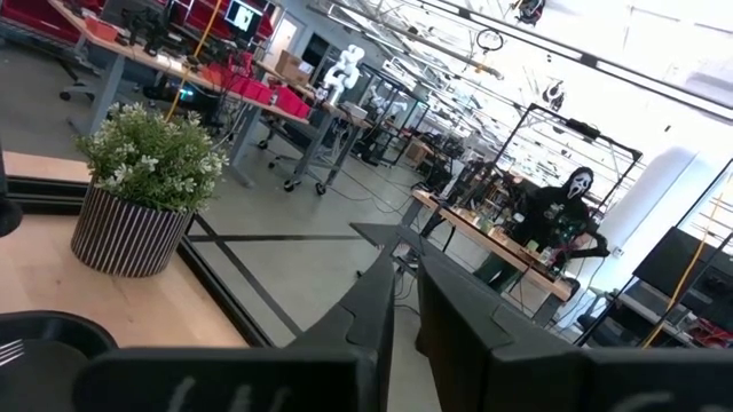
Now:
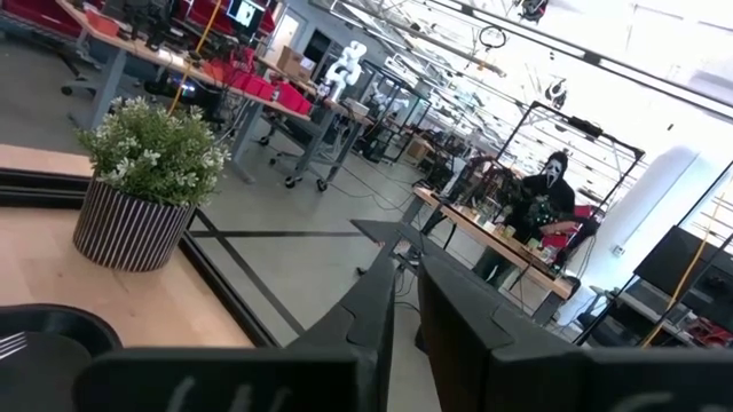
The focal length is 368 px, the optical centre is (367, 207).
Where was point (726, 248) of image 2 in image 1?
[724, 249]
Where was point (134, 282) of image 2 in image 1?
[132, 288]
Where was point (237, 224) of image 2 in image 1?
[236, 229]
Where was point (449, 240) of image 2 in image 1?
[448, 243]
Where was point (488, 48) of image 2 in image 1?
[485, 51]
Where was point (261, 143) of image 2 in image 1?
[260, 147]
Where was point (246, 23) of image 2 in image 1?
[244, 27]
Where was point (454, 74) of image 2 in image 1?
[451, 77]
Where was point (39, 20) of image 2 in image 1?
[38, 26]
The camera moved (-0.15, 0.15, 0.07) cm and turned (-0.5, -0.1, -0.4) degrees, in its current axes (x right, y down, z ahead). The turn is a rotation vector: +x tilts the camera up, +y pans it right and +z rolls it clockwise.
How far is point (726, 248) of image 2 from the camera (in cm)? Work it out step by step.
Same point in image 1: (724, 249)
Lens distortion: small
With the camera's turn undone = (724, 249) rotated by (0.5, 0.1, 0.4) degrees = (725, 248)
Parallax in x = 725 − 726 = -1 px, too small to triangulate
Depth by eye ≈ 239.4 cm
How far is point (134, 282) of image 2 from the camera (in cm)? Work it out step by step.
Same point in image 1: (132, 288)
Lens distortion: small
With the camera's turn undone = (132, 288) rotated by (0.5, 0.1, 0.4) degrees = (133, 283)
Parallax in x = 133 − 134 = -1 px, too small to triangulate
Depth by eye ≈ 49.4 cm
